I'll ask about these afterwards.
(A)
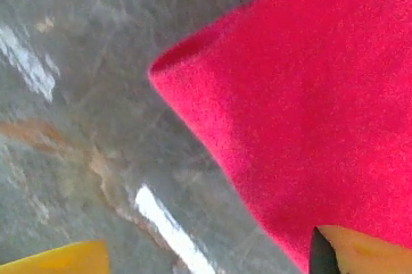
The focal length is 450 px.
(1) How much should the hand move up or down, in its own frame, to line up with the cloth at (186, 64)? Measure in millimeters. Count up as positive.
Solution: 35
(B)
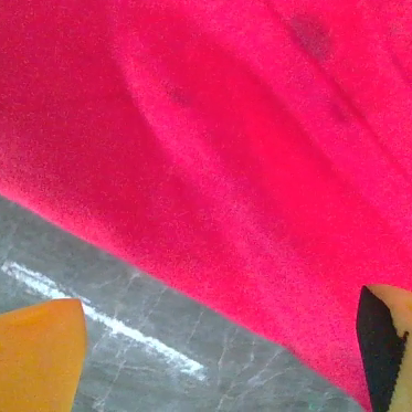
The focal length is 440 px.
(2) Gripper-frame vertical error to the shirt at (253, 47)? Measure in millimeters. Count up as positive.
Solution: 43
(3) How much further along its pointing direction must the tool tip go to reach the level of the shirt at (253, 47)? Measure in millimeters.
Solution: 58
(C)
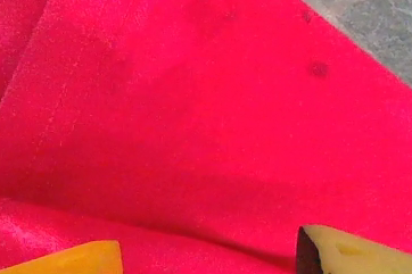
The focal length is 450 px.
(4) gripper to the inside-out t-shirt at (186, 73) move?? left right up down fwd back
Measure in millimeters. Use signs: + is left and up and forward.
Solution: [7, 14, 59]
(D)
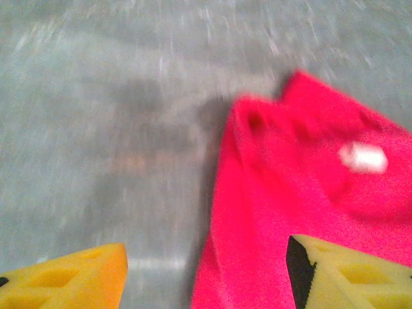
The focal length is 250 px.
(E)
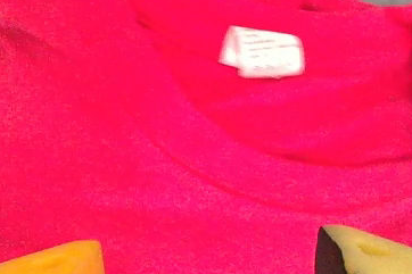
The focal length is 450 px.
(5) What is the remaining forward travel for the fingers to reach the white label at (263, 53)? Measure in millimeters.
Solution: 92
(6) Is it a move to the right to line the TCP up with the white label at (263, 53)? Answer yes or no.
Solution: Yes.
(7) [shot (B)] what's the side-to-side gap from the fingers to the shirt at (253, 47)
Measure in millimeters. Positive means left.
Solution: -9
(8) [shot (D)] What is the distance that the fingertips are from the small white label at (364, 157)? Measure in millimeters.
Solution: 165
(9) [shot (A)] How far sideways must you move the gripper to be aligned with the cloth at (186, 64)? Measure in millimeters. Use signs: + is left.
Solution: 5
